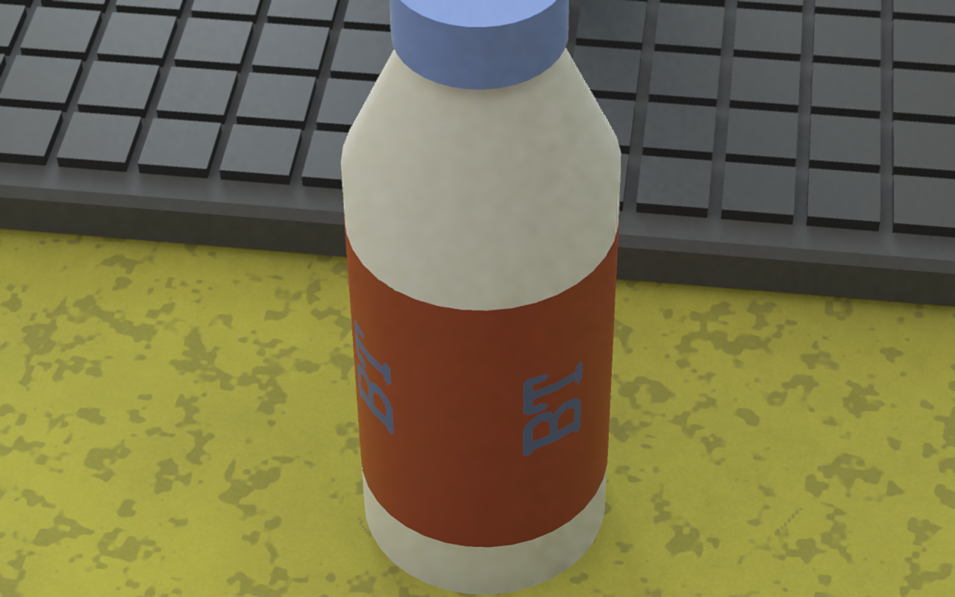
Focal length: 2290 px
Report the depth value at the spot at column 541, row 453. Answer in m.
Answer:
0.429m
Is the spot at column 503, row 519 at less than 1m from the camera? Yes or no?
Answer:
yes
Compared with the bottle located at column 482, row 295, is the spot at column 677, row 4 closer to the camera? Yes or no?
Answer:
no
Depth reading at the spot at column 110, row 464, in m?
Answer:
0.481m
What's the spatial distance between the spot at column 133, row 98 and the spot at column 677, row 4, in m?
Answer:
0.134m
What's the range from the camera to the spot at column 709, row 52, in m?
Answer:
0.552m
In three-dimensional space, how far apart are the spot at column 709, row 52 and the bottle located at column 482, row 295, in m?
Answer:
0.175m
